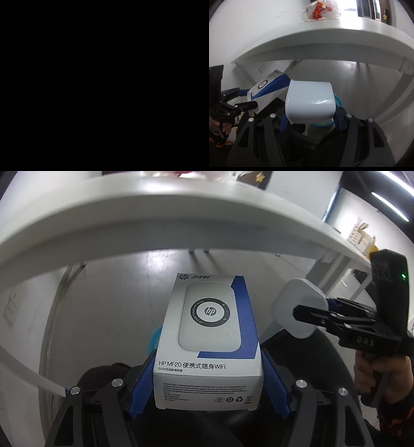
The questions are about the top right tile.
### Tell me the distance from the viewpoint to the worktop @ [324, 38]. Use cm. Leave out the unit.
10.2

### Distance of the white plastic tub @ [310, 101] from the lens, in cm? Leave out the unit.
8.1

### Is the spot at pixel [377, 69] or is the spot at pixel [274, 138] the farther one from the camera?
spot at pixel [377, 69]

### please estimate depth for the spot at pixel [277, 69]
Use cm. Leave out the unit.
102.6

